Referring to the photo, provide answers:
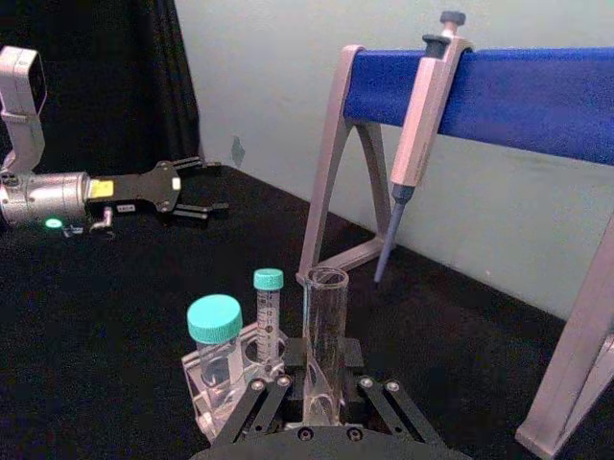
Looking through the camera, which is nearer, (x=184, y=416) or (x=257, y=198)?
(x=184, y=416)

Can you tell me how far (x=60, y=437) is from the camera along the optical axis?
11.73 inches

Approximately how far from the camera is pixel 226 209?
41.5 centimetres

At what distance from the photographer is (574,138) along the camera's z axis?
245 millimetres

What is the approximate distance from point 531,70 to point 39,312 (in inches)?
21.61

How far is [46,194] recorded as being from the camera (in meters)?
0.383

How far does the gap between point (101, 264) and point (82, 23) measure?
25.31 inches

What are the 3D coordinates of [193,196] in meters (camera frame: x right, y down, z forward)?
(-0.229, -0.069, 0.776)

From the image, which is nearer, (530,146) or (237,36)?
(530,146)

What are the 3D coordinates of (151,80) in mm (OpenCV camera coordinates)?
(-393, -386, 962)

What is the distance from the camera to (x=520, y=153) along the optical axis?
0.395 m

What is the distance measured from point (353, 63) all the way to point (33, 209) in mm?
360

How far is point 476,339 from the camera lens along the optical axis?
1.250 feet

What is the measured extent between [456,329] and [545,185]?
0.174m

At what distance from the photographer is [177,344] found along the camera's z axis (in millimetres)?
390

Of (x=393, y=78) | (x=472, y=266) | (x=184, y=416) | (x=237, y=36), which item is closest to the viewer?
(x=184, y=416)

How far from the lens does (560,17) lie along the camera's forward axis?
1.080ft

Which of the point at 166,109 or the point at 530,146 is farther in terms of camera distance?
the point at 166,109

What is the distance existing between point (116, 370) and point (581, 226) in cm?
47.5

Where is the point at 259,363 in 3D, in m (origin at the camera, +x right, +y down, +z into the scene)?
(-0.034, 0.101, 0.285)

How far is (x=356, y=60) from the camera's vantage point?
388 mm

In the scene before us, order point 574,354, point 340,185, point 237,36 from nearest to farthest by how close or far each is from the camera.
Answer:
point 574,354 < point 340,185 < point 237,36

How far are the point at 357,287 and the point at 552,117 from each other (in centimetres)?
28.2
